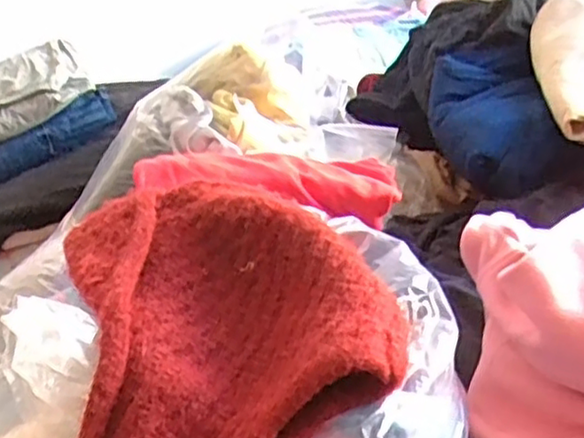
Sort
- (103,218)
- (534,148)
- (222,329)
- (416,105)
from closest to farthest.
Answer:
(222,329)
(103,218)
(534,148)
(416,105)

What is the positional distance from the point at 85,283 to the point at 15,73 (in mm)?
596

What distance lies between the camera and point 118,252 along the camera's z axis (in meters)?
0.462

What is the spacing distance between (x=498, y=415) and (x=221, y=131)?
1.338 feet

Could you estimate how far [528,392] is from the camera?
54.2 cm

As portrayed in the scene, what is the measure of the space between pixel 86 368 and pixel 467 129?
0.481m

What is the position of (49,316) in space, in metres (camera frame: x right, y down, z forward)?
(-0.151, 0.060, 0.400)

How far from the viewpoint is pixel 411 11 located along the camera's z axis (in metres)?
1.208

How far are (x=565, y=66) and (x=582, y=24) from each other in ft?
0.219

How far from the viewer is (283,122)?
2.482 feet

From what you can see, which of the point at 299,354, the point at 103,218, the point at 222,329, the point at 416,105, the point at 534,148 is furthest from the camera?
the point at 416,105

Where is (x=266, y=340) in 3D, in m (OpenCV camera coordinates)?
(-0.017, 0.080, 0.439)

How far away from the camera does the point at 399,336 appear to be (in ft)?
1.321

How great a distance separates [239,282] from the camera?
0.466 m

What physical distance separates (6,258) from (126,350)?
1.803ft

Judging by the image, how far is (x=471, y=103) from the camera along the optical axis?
2.514ft

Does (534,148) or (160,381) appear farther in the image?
(534,148)

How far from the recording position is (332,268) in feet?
1.426

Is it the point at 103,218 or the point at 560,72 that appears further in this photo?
the point at 560,72

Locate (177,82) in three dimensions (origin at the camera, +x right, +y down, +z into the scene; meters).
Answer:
(-0.134, -0.160, 0.765)

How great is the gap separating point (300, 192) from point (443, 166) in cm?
31.8

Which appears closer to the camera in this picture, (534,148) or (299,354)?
(299,354)

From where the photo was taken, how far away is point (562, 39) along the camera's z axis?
727mm
